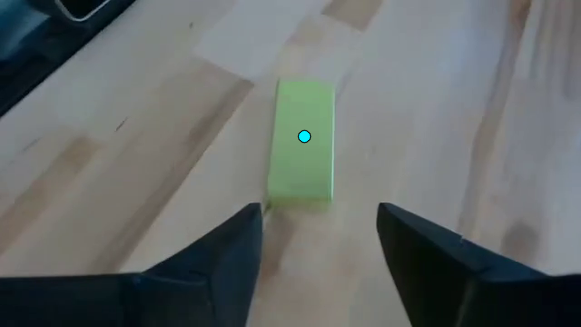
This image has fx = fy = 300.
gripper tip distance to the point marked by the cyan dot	1.9 inches
